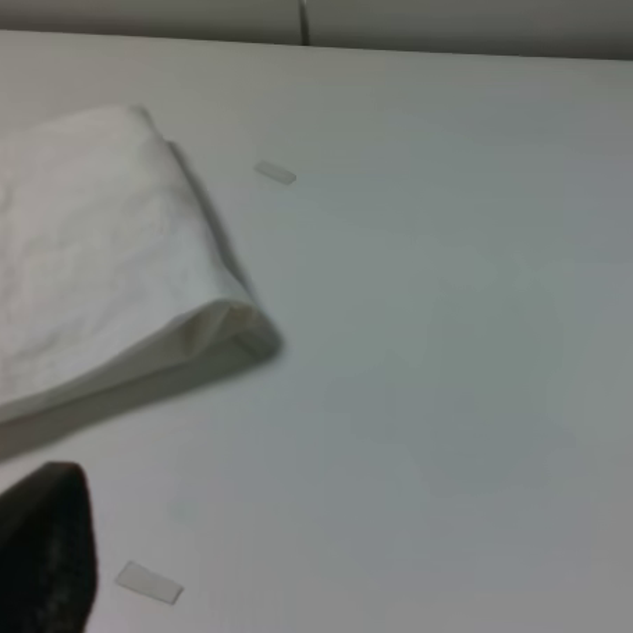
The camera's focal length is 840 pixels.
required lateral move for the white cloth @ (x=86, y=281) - left
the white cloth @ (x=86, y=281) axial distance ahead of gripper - 305 mm
